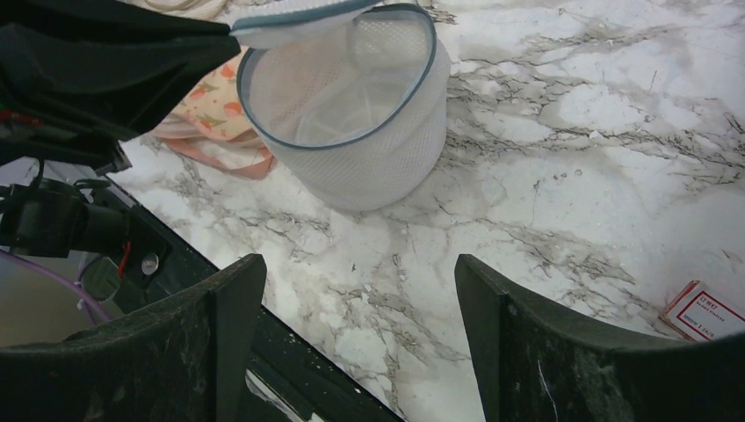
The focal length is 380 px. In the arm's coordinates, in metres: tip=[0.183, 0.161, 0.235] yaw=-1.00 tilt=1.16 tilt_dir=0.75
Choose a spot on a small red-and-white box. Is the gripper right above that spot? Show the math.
Small red-and-white box: pixel (704, 309)
Where the gripper would land: (459, 288)
Gap right in the picture ≈ 0.178 m
Gap up in the picture ≈ -0.021 m
Picture right, in the arm's axes = (cos(yaw), sin(yaw)) = (cos(-1.00), sin(-1.00)) = (0.540, -0.841)
Picture up, in the arm's axes = (-sin(yaw), cos(yaw)) = (0.841, 0.540)
Move = gap right × picture right + gap up × picture up = 0.178 × (0.540, -0.841) + (-0.021) × (0.841, 0.540) = (0.078, -0.161) m
Target = tip + move = (0.183, 0.161) + (0.078, -0.161) = (0.261, 0.000) m
Distance to move = √(0.078² + (-0.161)²) = 0.179 m
Lined up (within 0.02 m)? 0.179 ≥ 0.02, so no
